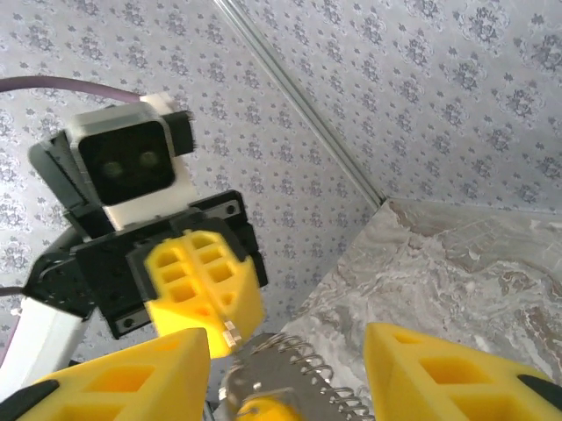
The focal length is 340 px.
Question: camera distance: point (111, 174) less than point (422, 233)? True or false?
Answer: True.

Question: What is the distance between the camera and point (261, 96)? Use inches.
Answer: 33.9 inches.

Question: So how far away from us is point (142, 282) in this picture? Use inches.
Answer: 6.1 inches.

Question: Which of point (462, 208) and point (109, 207) is at the front, depth-wise?
Answer: Point (109, 207).

Question: please estimate depth for point (134, 111)
Use inches.
Answer: 6.6 inches.

Question: Let me check the distance from point (109, 207) to point (462, 208). Use inches.
Answer: 29.7 inches.

